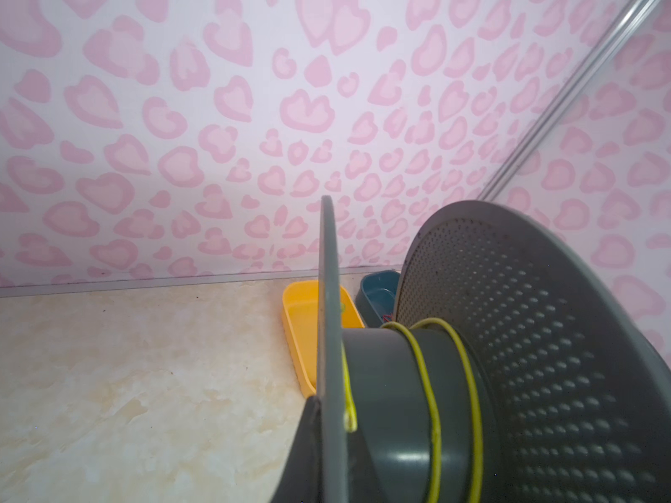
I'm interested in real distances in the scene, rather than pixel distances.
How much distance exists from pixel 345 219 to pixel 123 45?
19.40 inches

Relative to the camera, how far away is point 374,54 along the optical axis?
18.58 inches

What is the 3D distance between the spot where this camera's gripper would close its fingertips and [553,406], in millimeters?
64

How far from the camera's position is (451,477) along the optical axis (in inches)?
3.45

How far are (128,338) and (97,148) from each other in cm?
29.6

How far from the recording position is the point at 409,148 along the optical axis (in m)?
0.633

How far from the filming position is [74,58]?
330 mm

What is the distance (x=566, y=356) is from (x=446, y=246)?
0.063 metres

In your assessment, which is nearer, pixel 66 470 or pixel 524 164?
pixel 66 470

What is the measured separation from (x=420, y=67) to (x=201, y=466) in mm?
712

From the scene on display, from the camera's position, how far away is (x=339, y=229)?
722 mm

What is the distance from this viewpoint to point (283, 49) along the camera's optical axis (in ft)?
1.361

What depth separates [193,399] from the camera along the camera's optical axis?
0.460 m

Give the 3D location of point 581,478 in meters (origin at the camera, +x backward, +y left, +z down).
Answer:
(-0.066, -0.056, 0.048)

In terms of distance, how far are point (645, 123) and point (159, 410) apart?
1032 mm

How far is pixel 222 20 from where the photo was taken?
366 millimetres

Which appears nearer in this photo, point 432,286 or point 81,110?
point 432,286

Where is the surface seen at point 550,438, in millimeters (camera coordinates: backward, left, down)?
(-74, -55, 45)

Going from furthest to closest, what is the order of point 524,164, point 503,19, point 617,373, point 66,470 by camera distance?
point 524,164 → point 503,19 → point 66,470 → point 617,373

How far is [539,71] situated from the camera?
0.624 metres

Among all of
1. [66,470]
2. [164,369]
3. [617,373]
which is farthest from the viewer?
[164,369]

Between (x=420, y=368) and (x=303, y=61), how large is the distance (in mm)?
466

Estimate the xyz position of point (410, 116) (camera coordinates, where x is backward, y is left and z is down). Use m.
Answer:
(-0.577, -0.151, -0.257)

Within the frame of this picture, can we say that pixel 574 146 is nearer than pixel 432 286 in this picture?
No

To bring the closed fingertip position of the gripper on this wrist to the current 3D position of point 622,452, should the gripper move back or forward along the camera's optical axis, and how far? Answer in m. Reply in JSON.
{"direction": "back", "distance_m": 0.035}

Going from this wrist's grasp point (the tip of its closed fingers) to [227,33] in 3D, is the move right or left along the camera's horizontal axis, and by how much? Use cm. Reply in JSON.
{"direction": "left", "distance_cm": 14.2}

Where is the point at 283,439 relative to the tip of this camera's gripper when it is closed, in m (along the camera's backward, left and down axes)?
(-0.378, 0.084, 0.245)
